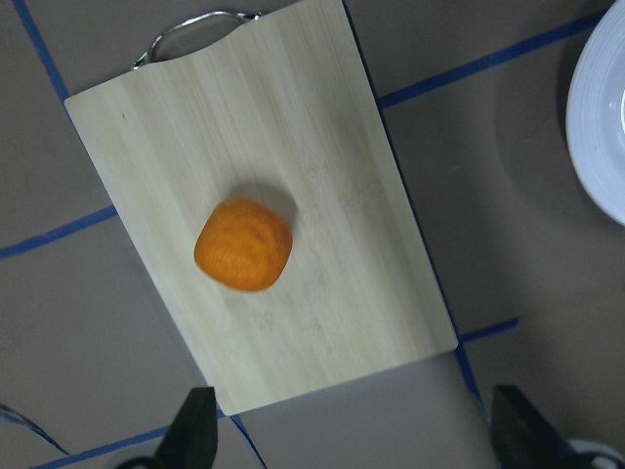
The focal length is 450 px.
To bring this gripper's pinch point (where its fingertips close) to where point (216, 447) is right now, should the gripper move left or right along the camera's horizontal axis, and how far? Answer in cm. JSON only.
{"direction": "left", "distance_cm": 4.5}

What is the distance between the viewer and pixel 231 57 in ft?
1.098

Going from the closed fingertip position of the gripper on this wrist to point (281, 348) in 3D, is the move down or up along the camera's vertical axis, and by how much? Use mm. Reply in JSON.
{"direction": "down", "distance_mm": 46}

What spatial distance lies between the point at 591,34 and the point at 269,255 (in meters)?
0.274

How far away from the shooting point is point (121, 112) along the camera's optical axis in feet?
1.145

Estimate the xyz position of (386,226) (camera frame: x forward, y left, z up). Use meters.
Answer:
(0.375, -0.058, 0.006)

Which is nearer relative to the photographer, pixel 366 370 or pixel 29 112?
pixel 29 112

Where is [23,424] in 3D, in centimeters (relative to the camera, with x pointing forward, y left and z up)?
(45.6, 29.8, -19.4)

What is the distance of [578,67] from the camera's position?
31.7 cm

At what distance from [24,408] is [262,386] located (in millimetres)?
245

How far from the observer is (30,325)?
42.0cm

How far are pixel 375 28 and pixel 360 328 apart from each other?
0.813ft

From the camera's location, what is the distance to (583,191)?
14.81 inches

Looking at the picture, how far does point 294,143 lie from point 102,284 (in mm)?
218

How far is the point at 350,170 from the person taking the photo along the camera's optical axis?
0.360 m

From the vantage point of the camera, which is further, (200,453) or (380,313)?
(380,313)

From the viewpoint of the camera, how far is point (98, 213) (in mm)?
384

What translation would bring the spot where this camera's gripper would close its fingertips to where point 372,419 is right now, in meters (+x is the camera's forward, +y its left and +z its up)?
(0.275, -0.042, -0.121)

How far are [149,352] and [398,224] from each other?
0.859 feet

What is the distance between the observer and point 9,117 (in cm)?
35.9

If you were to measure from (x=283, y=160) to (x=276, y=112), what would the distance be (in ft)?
0.121

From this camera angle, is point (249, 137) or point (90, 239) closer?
point (249, 137)

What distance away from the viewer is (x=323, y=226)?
375mm

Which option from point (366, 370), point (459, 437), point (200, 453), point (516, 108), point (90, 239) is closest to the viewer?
point (200, 453)

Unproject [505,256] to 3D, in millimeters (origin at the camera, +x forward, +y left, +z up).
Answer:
(395, -165, -20)

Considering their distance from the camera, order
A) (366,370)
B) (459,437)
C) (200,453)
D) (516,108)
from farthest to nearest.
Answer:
(459,437)
(366,370)
(516,108)
(200,453)

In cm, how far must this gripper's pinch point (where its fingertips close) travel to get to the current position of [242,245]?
17.3
